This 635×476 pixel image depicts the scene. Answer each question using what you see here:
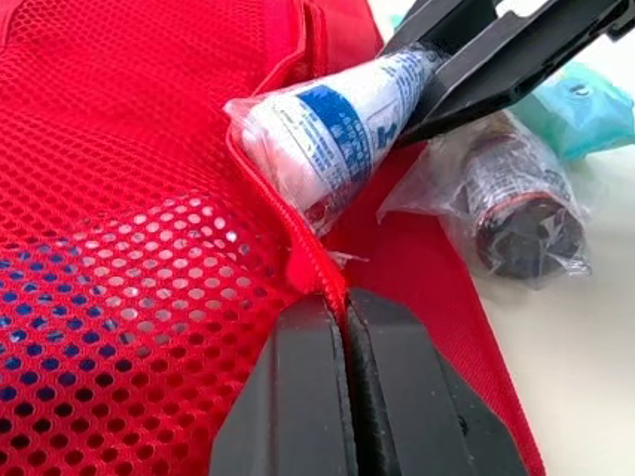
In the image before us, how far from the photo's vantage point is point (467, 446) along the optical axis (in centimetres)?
6.1

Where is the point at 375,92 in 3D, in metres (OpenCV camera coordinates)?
(0.014, -0.035, 0.143)

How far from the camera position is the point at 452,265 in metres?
0.168

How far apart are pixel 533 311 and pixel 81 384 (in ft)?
0.405

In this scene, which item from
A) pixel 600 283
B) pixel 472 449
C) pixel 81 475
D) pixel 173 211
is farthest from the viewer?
pixel 600 283

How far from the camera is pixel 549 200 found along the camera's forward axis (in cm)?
15.7

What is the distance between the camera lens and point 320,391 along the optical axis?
0.066 meters

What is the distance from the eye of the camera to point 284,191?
124 mm

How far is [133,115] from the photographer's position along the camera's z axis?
16.2 cm

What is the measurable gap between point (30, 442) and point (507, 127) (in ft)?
0.492

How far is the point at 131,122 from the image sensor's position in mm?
159

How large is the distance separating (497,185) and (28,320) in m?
0.119

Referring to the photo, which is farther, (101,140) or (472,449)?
(101,140)

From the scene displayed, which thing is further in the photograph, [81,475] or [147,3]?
[147,3]

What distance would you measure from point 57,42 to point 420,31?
0.374 feet

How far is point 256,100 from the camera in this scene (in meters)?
0.132

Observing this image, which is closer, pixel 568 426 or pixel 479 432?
pixel 479 432

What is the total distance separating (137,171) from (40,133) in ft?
0.107

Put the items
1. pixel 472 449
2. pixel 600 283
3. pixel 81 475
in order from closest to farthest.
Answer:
pixel 472 449 → pixel 81 475 → pixel 600 283

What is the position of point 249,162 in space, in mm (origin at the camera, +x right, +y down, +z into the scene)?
(-15, -16, 126)

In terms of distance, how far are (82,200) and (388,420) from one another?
0.096 metres

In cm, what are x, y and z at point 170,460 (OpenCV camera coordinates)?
(-2.3, 3.4, 8.8)

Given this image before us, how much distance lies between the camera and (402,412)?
63 millimetres
